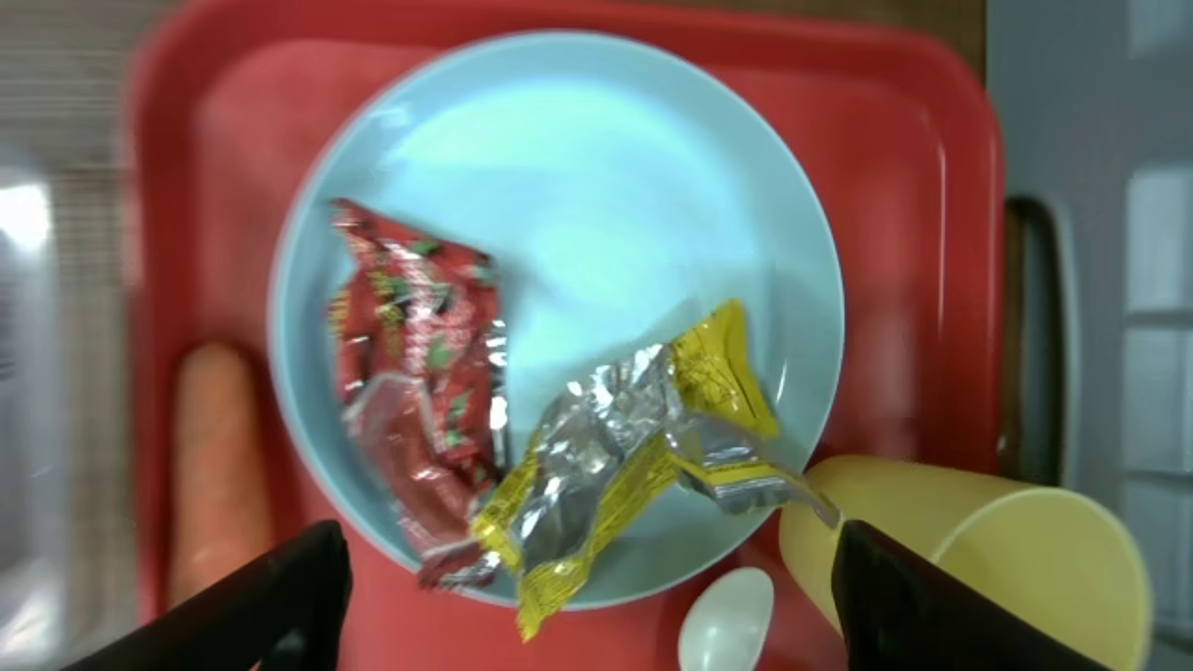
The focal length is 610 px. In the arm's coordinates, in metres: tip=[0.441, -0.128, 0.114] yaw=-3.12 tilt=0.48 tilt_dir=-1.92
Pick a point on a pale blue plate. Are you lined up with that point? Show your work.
Pale blue plate: pixel (562, 148)
Going straight down, the gripper lands at: (539, 447)
Gap right in the picture ≈ 0.009 m
Gap up in the picture ≈ 0.098 m
Picture right, in the arm's axes = (cos(yaw), sin(yaw)) = (cos(-3.12), sin(-3.12)) = (-1.000, -0.022)
Picture up, in the arm's axes = (-sin(yaw), cos(yaw)) = (0.022, -1.000)
Move = gap right × picture right + gap up × picture up = 0.009 × (-1.000, -0.022) + 0.098 × (0.022, -1.000) = (-0.007, -0.098) m
Target = tip + move = (0.441, -0.128) + (-0.007, -0.098) = (0.434, -0.226) m
Length of the move = √((-0.007)² + (-0.098)²) = 0.098 m
Lined up (within 0.02 m)? 0.098 ≥ 0.02, so no
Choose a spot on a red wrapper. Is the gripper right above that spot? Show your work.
Red wrapper: pixel (412, 314)
Going straight down, the gripper lands at: (539, 447)
Gap right in the picture ≈ -0.038 m
Gap up in the picture ≈ 0.039 m
Picture right, in the arm's axes = (cos(yaw), sin(yaw)) = (cos(-3.12), sin(-3.12)) = (-1.000, -0.022)
Picture up, in the arm's axes = (-sin(yaw), cos(yaw)) = (0.022, -1.000)
Move = gap right × picture right + gap up × picture up = -0.038 × (-1.000, -0.022) + 0.039 × (0.022, -1.000) = (0.039, -0.038) m
Target = tip + move = (0.441, -0.128) + (0.039, -0.038) = (0.480, -0.166) m
Length of the move = √(0.039² + (-0.038)²) = 0.054 m
Lined up (within 0.02 m)? 0.054 ≥ 0.02, so no
